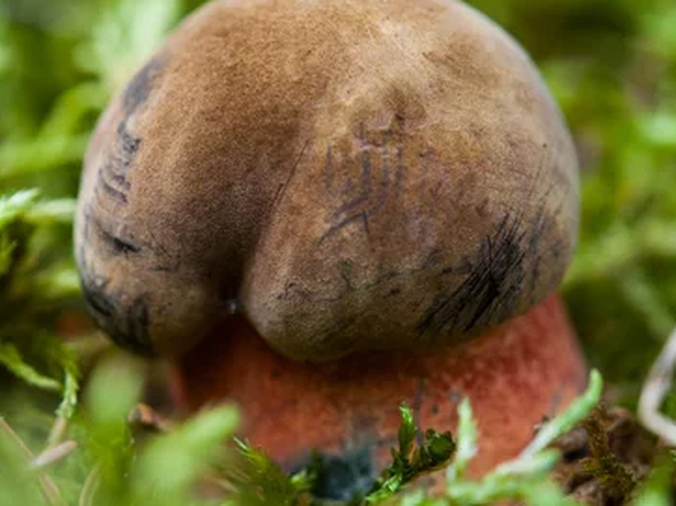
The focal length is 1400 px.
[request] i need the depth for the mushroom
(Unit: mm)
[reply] 145 mm
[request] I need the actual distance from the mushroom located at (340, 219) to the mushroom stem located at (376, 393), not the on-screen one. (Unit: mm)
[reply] 26 mm
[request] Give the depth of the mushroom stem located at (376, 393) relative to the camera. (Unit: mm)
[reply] 161 mm
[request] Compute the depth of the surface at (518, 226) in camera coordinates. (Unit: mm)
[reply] 149 mm
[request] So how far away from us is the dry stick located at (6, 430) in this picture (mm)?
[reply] 147 mm
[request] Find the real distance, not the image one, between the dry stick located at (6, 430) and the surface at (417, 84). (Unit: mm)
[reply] 56 mm
